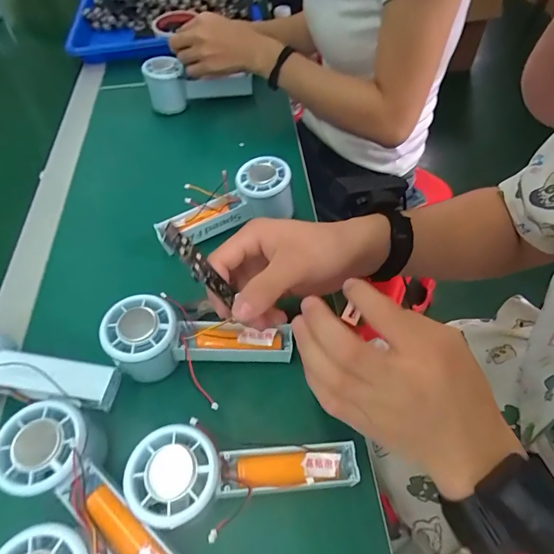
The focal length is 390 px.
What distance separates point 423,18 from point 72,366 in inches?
19.12

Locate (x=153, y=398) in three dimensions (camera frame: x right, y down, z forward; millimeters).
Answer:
(-104, 103, 340)

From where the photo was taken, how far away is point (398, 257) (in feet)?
1.148

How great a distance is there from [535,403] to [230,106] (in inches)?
21.41

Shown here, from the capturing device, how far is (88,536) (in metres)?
0.257

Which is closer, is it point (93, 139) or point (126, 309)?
point (126, 309)

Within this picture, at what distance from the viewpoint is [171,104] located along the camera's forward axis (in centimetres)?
57.3

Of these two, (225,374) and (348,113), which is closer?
(225,374)

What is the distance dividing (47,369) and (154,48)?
0.575 metres

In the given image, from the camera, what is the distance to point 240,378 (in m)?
0.345

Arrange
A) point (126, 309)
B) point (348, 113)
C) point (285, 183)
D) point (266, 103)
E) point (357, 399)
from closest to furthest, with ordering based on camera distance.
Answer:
point (357, 399) → point (126, 309) → point (285, 183) → point (348, 113) → point (266, 103)

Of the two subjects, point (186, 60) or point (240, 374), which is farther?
point (186, 60)

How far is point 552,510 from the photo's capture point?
196 millimetres

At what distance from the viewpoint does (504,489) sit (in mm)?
202

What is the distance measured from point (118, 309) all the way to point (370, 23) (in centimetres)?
44.8

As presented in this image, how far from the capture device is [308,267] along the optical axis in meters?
0.286

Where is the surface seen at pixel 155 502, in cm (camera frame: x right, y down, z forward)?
(-7.3, 13.6, 24.3)

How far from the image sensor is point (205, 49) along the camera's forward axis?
49.5 centimetres

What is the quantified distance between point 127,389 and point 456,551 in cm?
34.2

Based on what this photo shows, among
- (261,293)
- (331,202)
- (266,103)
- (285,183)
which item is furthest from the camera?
(331,202)

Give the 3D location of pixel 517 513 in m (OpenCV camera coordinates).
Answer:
(0.120, 0.118, 0.196)

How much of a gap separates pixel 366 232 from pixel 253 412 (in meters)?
0.176

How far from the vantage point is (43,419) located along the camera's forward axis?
0.274m
